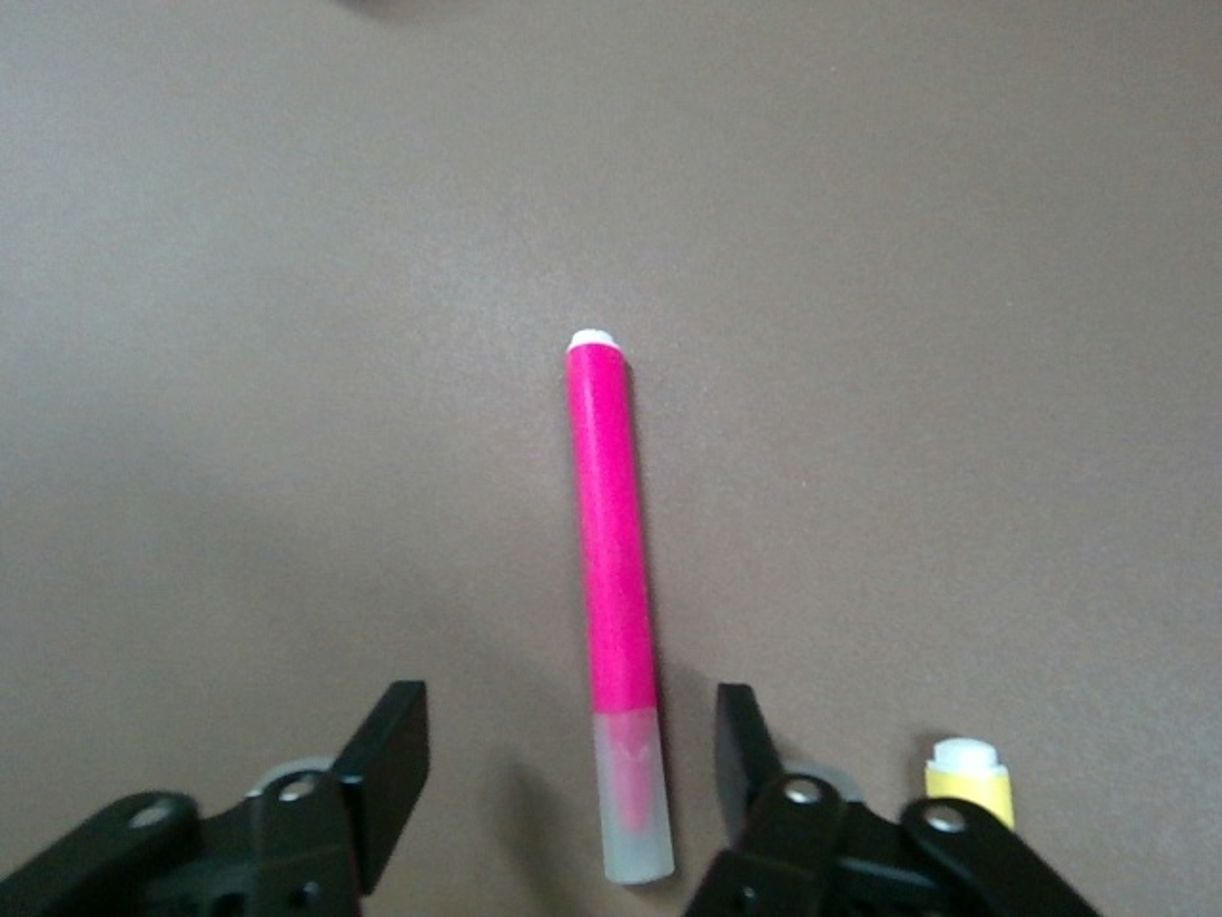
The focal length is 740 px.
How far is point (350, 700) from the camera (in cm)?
19.7
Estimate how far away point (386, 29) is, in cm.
27.0
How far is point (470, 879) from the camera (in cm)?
17.6
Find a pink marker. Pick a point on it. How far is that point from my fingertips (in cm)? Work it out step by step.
Where the fingertips would meet: at (570, 746), depth ≈ 16.4 cm
Pink marker: at (638, 854), depth ≈ 16.2 cm
Ahead = object depth - fingertip depth = 16.2 - 16.4 = -0.2 cm
Right of the fingertips ≈ 1.5 cm
Down from the fingertips ≈ 2.3 cm
Straight-line distance = √(ahead² + right² + down²) = √((-0.2)² + 1.5² + 2.3²) = 2.8 cm
